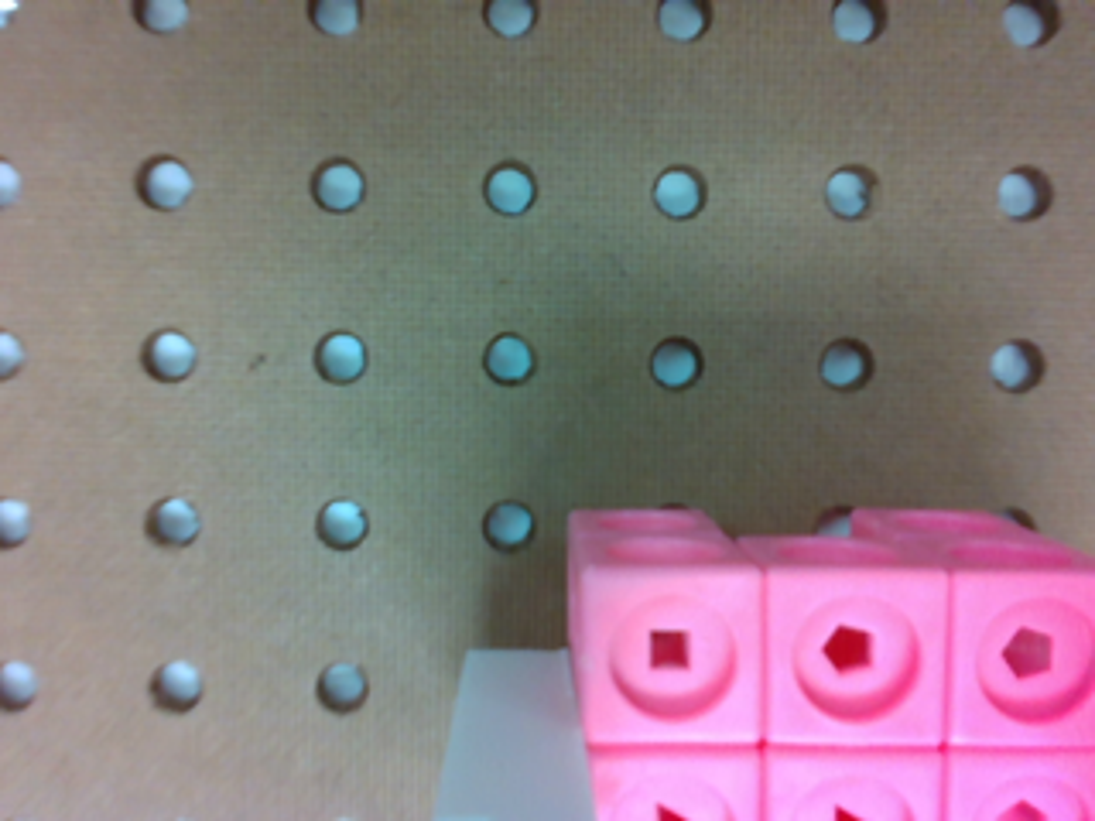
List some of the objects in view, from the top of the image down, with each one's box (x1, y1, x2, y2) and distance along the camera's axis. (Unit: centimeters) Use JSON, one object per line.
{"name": "white plastic block", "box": [315, 161, 366, 212], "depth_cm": 15.7}
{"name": "white plastic block", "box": [144, 161, 195, 212], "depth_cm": 15.6}
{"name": "white plastic block", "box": [486, 168, 537, 216], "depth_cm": 15.7}
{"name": "white plastic block", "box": [654, 171, 701, 219], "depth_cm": 15.7}
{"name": "white plastic block", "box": [0, 332, 27, 380], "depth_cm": 15.7}

